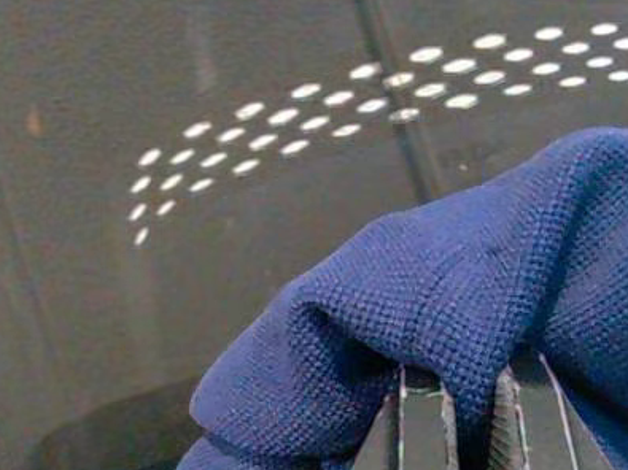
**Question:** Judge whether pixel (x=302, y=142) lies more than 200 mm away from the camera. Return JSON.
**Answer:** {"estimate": true}

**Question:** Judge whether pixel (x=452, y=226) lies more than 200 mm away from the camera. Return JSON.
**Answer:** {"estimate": false}

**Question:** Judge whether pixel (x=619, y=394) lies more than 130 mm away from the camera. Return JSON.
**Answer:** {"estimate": false}

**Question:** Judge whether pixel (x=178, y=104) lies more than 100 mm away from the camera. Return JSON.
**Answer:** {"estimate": true}

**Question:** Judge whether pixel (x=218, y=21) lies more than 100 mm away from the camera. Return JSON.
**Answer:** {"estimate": true}

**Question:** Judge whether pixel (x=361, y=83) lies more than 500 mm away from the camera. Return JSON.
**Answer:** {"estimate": false}

